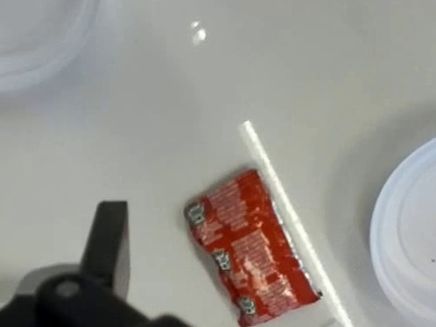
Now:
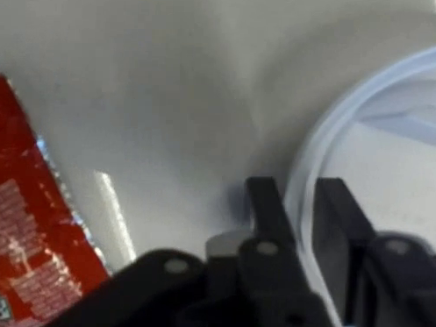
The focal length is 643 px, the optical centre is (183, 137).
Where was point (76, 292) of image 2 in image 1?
[293, 300]
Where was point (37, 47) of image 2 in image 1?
[268, 153]
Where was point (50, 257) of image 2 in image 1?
[279, 276]
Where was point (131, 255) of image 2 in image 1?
[324, 280]
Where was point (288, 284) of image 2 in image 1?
on the gripper
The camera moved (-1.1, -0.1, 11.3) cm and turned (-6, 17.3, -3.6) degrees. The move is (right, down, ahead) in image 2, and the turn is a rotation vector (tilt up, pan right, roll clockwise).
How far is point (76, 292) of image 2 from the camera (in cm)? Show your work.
In image 1: (293, 300)
Lens distortion: small
With the camera's turn undone = (293, 300) rotated by (6, -17.3, 3.6) degrees = (89, 229)
Shift in y = 229 - 292 = -63 px
Pixels from centre = 229 - 137 = 92 px
Depth = (focal length * move down - pixels from centre * move ahead) / shift = (643 * (-0.1) - 92 * 11.3) / (-63) = (-64.3 - 1039.6) / (-63) = -1103.9 / (-63) = 17.5 cm
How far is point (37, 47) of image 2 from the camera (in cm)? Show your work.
In image 1: (268, 153)
Lens distortion: small
With the camera's turn undone = (268, 153) rotated by (6, -17.3, 3.6) degrees = (73, 84)
Shift in y = 84 - 47 = 37 px
Pixels from centre = 84 - 137 = -53 px
Depth = (focal length * move down - pixels from centre * move ahead) / shift = (643 * (-0.1) - (-53) * 11.3) / 37 = (-64.3 - (-598.9)) / 37 = 534.6 / 37 = 14.4 cm
